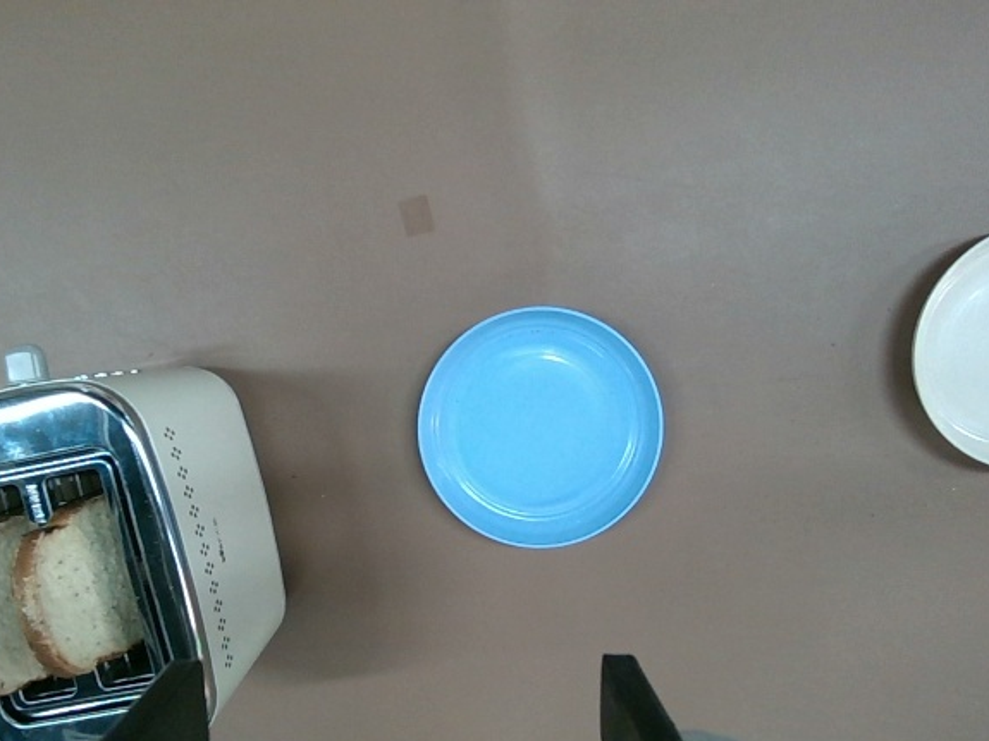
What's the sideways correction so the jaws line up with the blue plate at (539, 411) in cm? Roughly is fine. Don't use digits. right eight centimetres
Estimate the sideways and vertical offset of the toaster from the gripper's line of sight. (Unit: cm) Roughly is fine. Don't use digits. left seventeen centimetres, up three centimetres
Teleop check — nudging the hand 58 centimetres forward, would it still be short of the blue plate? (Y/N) N
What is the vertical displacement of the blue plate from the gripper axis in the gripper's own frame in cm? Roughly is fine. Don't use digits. up three centimetres
